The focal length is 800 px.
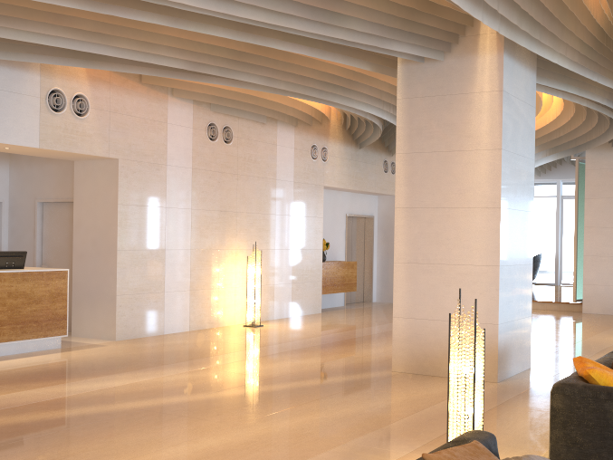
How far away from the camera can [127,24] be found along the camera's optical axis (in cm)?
871

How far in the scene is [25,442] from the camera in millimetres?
5802

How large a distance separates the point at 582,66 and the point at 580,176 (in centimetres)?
893

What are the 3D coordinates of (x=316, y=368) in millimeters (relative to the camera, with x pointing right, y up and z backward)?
(117, -1612, -9338)

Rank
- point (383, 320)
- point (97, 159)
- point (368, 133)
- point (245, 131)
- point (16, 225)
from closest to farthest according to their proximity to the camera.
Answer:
point (97, 159) → point (16, 225) → point (245, 131) → point (383, 320) → point (368, 133)

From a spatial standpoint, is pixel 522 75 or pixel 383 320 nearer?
pixel 522 75

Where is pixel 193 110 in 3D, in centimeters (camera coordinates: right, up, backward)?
(-180, 191, -1290)

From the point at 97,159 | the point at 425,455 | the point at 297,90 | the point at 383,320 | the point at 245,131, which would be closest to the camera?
the point at 425,455

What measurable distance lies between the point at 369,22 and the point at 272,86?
2769mm

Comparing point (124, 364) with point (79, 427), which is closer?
point (79, 427)

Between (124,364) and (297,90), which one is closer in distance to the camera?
(124,364)

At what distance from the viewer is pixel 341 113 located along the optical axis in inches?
612

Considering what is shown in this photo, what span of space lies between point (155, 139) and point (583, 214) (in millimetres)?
10425

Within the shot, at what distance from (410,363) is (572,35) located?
405 cm

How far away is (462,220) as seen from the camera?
8.76 m

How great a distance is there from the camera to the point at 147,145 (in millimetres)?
12002

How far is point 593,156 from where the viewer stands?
681 inches

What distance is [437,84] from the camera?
8949 millimetres

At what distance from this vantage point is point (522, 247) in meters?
9.24

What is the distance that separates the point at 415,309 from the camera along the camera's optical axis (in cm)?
904

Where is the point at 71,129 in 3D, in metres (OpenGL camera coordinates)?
(-3.13, 1.33, -10.77)

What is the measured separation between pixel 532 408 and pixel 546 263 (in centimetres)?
1901

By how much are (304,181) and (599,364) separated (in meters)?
10.5
